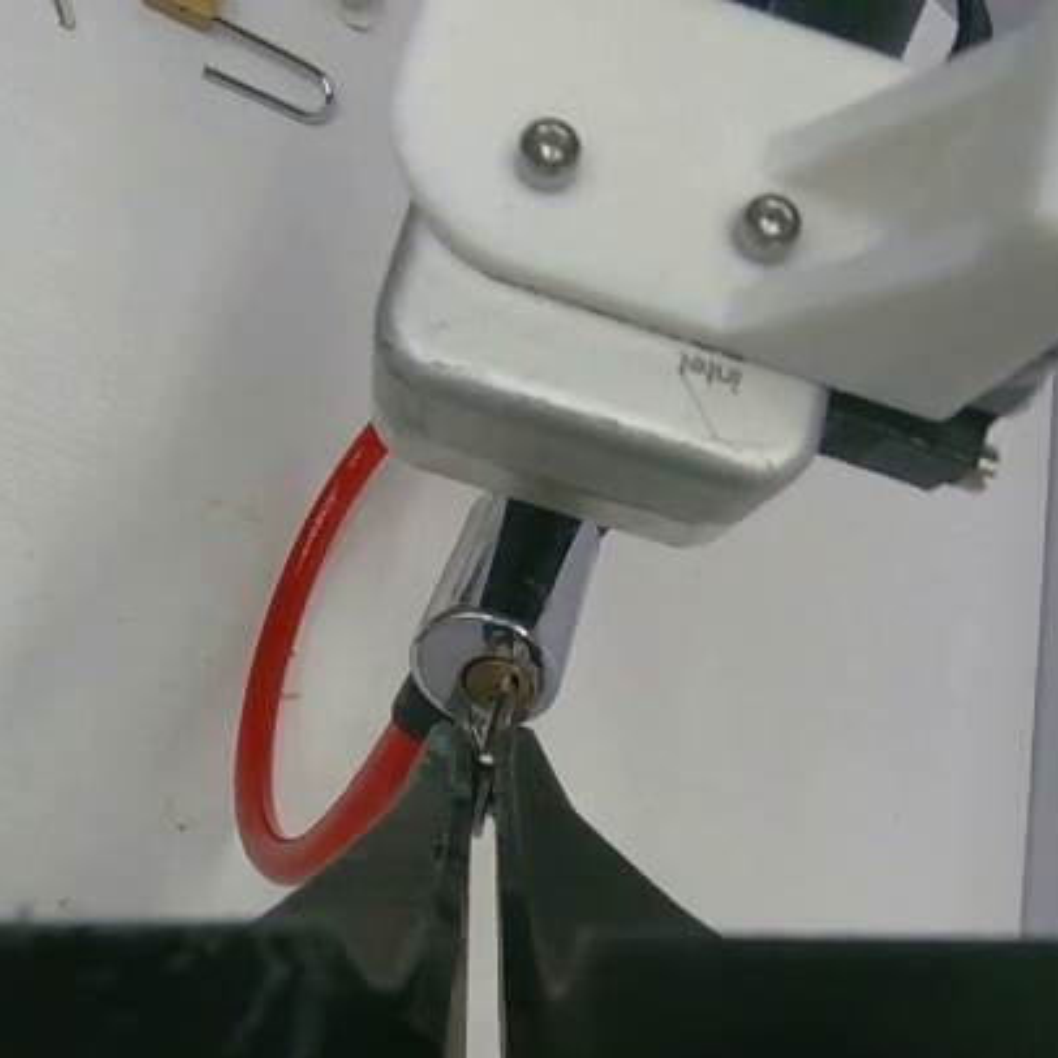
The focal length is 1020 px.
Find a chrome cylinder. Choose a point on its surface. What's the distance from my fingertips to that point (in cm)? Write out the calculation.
Where the fingertips would meet: pixel (486, 753), depth ≈ 14.9 cm
Chrome cylinder: pixel (501, 618), depth ≈ 15.3 cm
Forward = object depth − fingertip depth = 15.3 − 14.9 = 0.4 cm
Right of the fingertips ≈ 0.2 cm
Down from the fingertips ≈ -2.0 cm
Straight-line distance = √(forward² + right² + down²) = √(0.4² + 0.2² + (-2.0)²) = 2.0 cm
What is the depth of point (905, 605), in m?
0.572
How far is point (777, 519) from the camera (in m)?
0.526
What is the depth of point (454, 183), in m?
0.083
